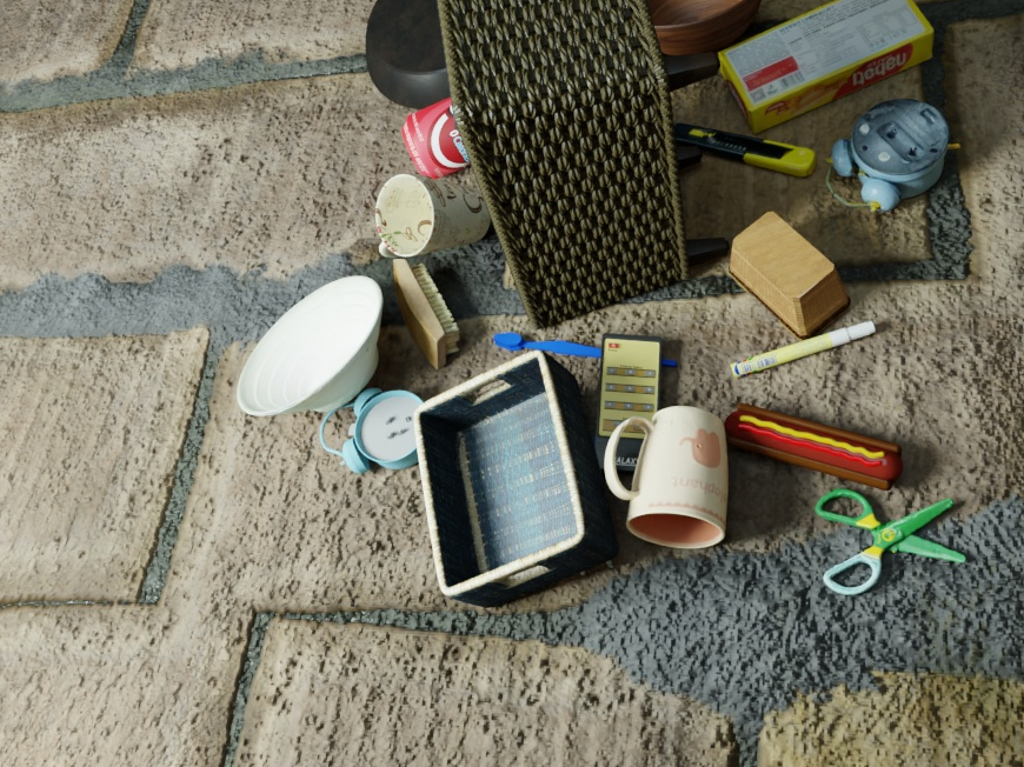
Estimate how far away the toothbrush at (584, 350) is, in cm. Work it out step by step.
Edge pixels: (492, 338), (674, 367)
Real size across the view ≈ 17.7 cm
Apparent size = √((674 − 492)² + (367 − 338)²) = 184 px
Focal length ≈ 1080 px
Distance = focal length × real size ÷ apparent size = 1080 × 17.7 ÷ 184 = 103.9 cm
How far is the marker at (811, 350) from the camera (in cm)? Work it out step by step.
Edge pixels: (731, 371), (875, 326)
Real size across the view ≈ 13.7 cm
Apparent size = √((875 − 731)² + (371 − 326)²) = 151 px
Distance = focal length × real size ÷ apparent size = 1080 × 13.7 ÷ 151 = 98.0 cm
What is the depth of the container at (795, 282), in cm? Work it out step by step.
Edge pixels: (740, 232), (834, 317)
Real size across the view ≈ 11.6 cm
Apparent size = √((834 − 740)² + (317 − 232)²) = 127 px
Distance = focal length × real size ÷ apparent size = 1080 × 11.6 ÷ 127 = 98.6 cm
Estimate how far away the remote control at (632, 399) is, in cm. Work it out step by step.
Edge pixels: (632, 335), (624, 471)
Real size across the view ≈ 12.4 cm
Apparent size = √((632 − 624)² + (471 − 335)²) = 136 px
Distance = focal length × real size ÷ apparent size = 1080 × 12.4 ÷ 136 = 98.5 cm
